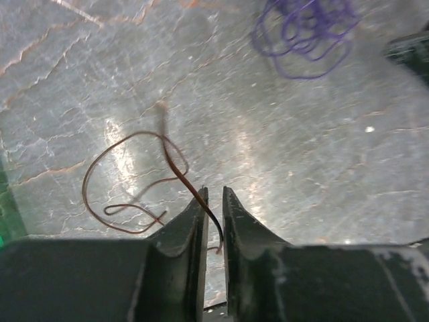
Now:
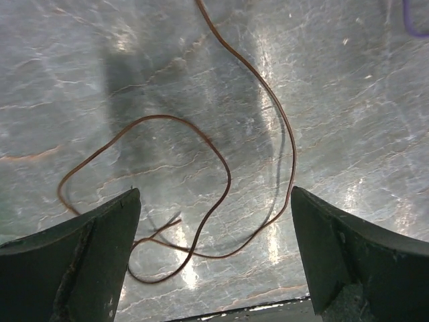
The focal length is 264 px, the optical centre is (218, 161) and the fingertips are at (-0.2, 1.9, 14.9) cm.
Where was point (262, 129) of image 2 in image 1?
[215, 140]
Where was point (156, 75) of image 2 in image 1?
[146, 111]
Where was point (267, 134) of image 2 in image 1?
[219, 143]
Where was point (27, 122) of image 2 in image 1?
[67, 145]
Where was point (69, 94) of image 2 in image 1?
[94, 125]
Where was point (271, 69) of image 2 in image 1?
[214, 103]
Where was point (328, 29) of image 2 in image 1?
[242, 79]
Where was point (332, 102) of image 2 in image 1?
[255, 120]
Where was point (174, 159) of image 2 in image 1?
[160, 165]
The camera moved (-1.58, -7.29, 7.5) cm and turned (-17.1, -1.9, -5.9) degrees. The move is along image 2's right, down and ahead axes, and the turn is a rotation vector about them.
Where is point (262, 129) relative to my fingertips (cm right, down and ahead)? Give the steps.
In image 1: (215, 140)
Lens distortion: small
With the camera's turn undone = (215, 140) rotated by (17.1, 1.9, 5.9) degrees = (231, 57)
Disparity in y = 57 − 129 = -72 px
Pixels from centre = 57 − 161 = -104 px
Depth = (focal length × move down − pixels from centre × move ahead) ÷ disparity = (264 × (-7.29) − (-104) × 7.5) ÷ (-72) = (-1924.56 − (-780)) ÷ (-72) = -1144.56 ÷ (-72) = 15.9 cm
Right of the camera = (x − centre x) × depth ÷ focal length = (262 − 218) × 15.9 ÷ 264 = 2.6 cm
Down from the camera = (y − centre y) × depth ÷ focal length = (129 − 161) × 15.9 ÷ 264 = -1.9 cm
Offset = (right, down, depth) − fingertips = (2.6, -1.9, 15.9) − (-0.2, 1.9, 14.9) = (2.8, -3.8, 1.0) cm
Between the fingers? no
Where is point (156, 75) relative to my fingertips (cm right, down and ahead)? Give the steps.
In image 1: (146, 111)
Lens distortion: small
With the camera's turn undone = (146, 111) rotated by (17.1, 1.9, 5.9) degrees = (158, 15)
Disparity in y = 15 − 75 = -60 px
Pixels from centre = 15 − 161 = -146 px
Depth = (focal length × move down − pixels from centre × move ahead) ÷ disparity = (264 × (-7.29) − (-146) × 7.5) ÷ (-60) = (-1924.56 − (-1095)) ÷ (-60) = -829.56 ÷ (-60) = 13.8 cm
Right of the camera = (x − centre x) × depth ÷ focal length = (156 − 218) × 13.8 ÷ 264 = -3.2 cm
Down from the camera = (y − centre y) × depth ÷ focal length = (75 − 161) × 13.8 ÷ 264 = -4.5 cm
Offset = (right, down, depth) − fingertips = (-3.2, -4.5, 13.8) − (-0.2, 1.9, 14.9) = (-3.0, -6.4, -1.1) cm
Between the fingers? no
